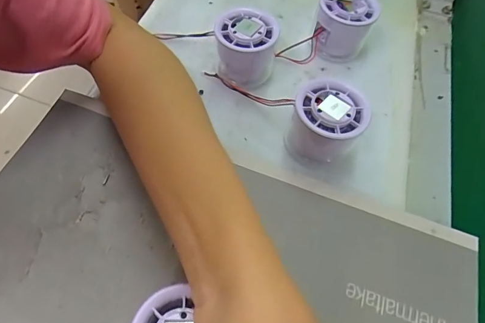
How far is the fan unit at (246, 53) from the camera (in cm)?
36.1
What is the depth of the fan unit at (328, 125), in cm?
31.6
